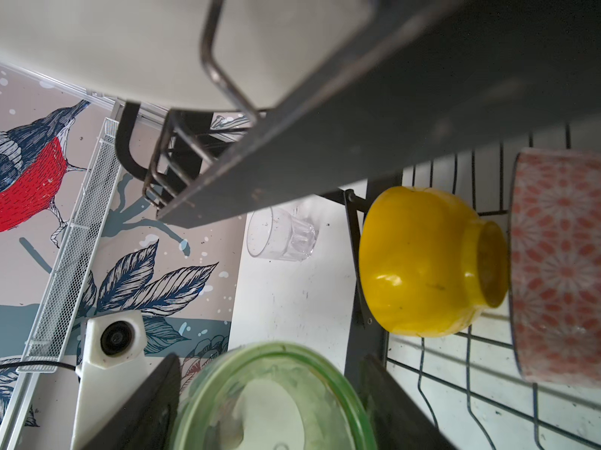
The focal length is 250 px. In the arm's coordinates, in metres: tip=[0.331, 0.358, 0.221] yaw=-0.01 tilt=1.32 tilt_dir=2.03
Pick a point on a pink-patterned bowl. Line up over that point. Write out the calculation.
Pink-patterned bowl: at (570, 218)
Going straight down, the gripper lands at: (513, 378)
Offset right in the image ~ 0.082 m
Offset up in the image ~ 0.044 m
Image right, in the arm's axes = (cos(yaw), sin(yaw)) = (cos(-0.01), sin(-0.01)) = (1.000, -0.010)
Image up, in the arm's axes = (-sin(yaw), cos(yaw)) = (0.010, 1.000)
Move = offset right * image right + offset up * image up = 0.082 * (1.000, -0.010) + 0.044 * (0.010, 1.000) = (0.082, 0.043) m
New position = tip + move = (0.331, 0.358) + (0.082, 0.043) = (0.413, 0.401) m
Length of the move = sqrt(0.082**2 + 0.043**2) = 0.093 m
Lined up already (within 0.02 m)? 0.093 >= 0.02, so no
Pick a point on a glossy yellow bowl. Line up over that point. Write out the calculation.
Glossy yellow bowl: at (433, 254)
Going straight down, the gripper lands at: (513, 378)
Offset right in the image ~ 0.023 m, after correcting for the viewing angle (in raw pixels, the point is left of the landing spot)
Offset up in the image ~ 0.058 m
Image right, in the arm's axes = (cos(yaw), sin(yaw)) = (cos(-0.01), sin(-0.01)) = (1.000, -0.010)
Image up, in the arm's axes = (-sin(yaw), cos(yaw)) = (0.010, 1.000)
Move = offset right * image right + offset up * image up = 0.023 * (1.000, -0.010) + 0.058 * (0.010, 1.000) = (0.024, 0.058) m
New position = tip + move = (0.331, 0.358) + (0.024, 0.058) = (0.355, 0.416) m
Length of the move = sqrt(0.024**2 + 0.058**2) = 0.063 m
Lined up already (within 0.02 m)? 0.063 >= 0.02, so no
